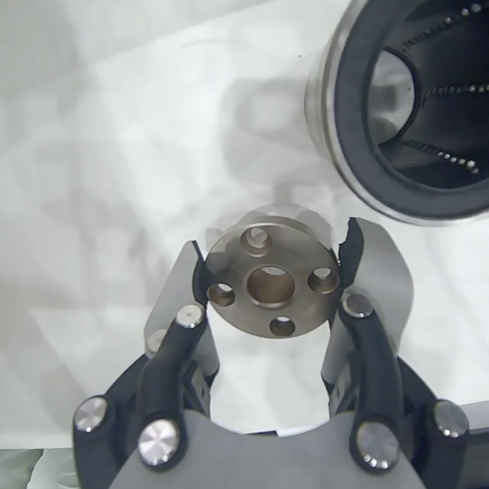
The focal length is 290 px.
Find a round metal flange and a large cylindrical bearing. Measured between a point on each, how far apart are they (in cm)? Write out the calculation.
Round metal flange: at (274, 285), depth ≈ 11.6 cm
Large cylindrical bearing: at (452, 81), depth ≈ 8.3 cm
Gap across the image ≈ 8.6 cm
Depth gap = 11.6 − 8.3 = 3.3 cm
Straight-line distance = √(gap across the image² + depth gap²) = √(8.6² + 3.3²) = 9.2 cm
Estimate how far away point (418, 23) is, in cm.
6.7
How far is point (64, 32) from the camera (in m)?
0.108
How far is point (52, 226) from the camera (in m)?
0.146
